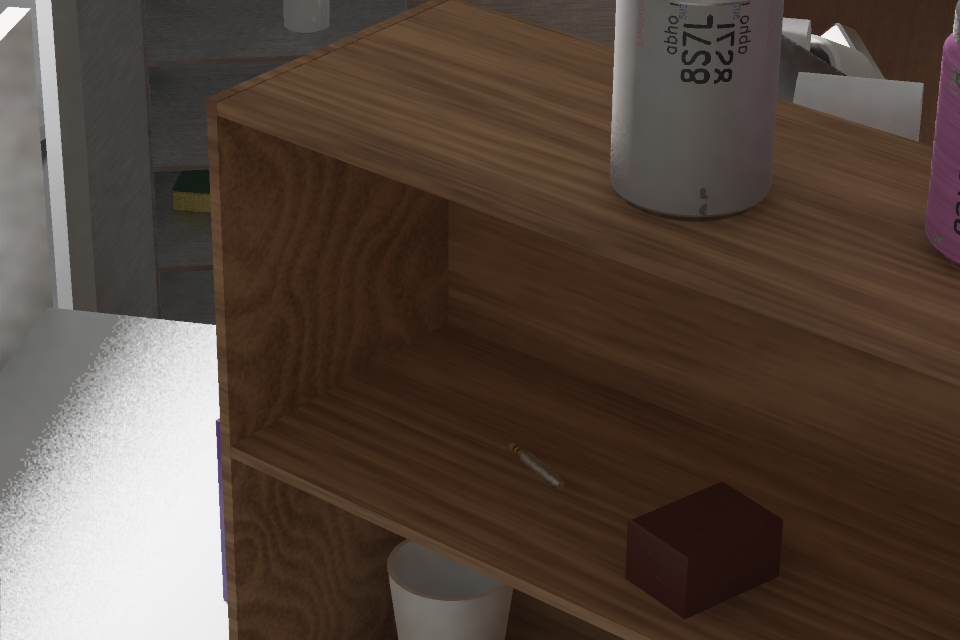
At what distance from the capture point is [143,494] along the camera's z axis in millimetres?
2098

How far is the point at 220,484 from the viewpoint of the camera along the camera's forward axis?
6.285ft

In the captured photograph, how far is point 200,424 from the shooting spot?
2.195m

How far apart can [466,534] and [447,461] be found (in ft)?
0.231

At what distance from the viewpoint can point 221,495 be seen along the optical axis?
6.299 feet

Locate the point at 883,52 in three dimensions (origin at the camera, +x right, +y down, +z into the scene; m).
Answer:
(0.758, -0.502, 4.956)

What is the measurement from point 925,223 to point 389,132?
0.264 metres

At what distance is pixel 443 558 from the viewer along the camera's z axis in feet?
4.995

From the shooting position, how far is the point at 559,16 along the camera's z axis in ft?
12.024

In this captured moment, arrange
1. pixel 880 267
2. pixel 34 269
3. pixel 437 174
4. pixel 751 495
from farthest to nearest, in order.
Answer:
pixel 34 269 > pixel 751 495 > pixel 437 174 > pixel 880 267

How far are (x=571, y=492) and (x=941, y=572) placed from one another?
0.632 ft

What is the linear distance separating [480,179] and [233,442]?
250mm

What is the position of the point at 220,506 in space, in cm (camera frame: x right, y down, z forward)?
(-18.9, 13.6, 192.5)

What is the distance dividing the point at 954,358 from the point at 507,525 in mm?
319

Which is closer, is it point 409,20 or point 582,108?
point 582,108

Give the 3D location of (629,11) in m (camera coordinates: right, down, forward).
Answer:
(0.065, -0.135, 1.154)

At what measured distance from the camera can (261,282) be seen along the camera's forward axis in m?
1.368

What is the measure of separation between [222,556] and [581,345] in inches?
22.61

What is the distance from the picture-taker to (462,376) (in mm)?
1459

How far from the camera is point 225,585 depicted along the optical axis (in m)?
1.957

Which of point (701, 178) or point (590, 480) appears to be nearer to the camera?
point (701, 178)

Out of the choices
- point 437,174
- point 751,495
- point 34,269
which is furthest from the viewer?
point 34,269

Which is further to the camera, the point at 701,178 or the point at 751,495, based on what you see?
the point at 751,495
